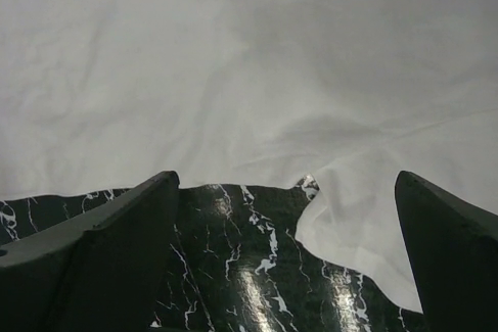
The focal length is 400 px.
remaining stroke from fingertips to the cloth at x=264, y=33 (meters):
0.12
